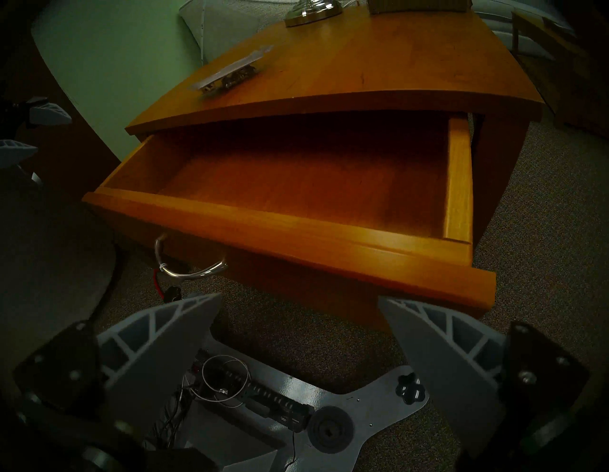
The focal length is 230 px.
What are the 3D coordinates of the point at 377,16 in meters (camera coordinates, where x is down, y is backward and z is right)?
(-0.411, -0.363, 0.146)

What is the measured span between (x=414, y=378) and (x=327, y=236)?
0.428 metres

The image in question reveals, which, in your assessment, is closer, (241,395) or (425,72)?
(425,72)

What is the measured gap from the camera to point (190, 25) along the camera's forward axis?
731 millimetres

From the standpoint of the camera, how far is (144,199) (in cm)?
23.2

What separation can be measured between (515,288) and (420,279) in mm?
744

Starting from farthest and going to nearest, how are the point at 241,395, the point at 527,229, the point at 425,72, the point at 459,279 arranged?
the point at 527,229 > the point at 241,395 > the point at 425,72 > the point at 459,279

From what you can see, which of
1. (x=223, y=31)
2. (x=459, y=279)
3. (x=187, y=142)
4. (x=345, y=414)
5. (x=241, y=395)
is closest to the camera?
(x=459, y=279)

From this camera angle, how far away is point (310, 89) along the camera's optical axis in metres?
0.209

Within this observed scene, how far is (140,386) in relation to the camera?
0.187ft

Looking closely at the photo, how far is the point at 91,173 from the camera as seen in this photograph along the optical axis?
1.863 ft

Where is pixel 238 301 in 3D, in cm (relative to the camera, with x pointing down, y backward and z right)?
(23.8, -80.6, -21.8)

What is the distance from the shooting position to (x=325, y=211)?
24.8cm

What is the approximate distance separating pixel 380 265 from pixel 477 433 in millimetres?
72

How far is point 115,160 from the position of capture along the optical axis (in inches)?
24.66

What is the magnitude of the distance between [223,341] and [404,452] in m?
0.603

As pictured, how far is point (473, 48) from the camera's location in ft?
0.616

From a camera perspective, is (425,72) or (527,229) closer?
(425,72)

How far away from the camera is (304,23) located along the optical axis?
0.472 m

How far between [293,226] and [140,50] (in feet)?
3.118

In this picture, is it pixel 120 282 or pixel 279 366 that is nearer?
pixel 279 366

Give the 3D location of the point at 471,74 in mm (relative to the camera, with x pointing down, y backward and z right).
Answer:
(-130, -155, 139)

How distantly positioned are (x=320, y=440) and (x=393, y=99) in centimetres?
60.2
